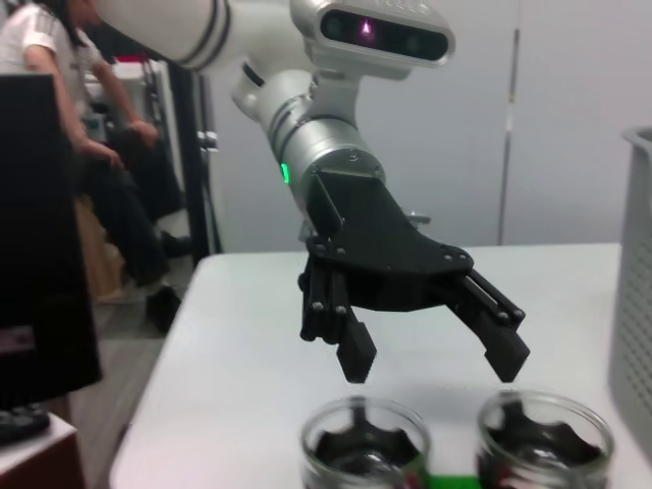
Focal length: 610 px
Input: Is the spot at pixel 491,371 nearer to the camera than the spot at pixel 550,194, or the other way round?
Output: The spot at pixel 491,371
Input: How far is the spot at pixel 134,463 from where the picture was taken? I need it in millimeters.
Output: Roughly 400 mm
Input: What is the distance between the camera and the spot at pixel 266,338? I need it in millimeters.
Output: Roughly 541 mm
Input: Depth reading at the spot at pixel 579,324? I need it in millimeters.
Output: Roughly 550 mm
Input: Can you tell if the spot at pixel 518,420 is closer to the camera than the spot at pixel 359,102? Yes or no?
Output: Yes
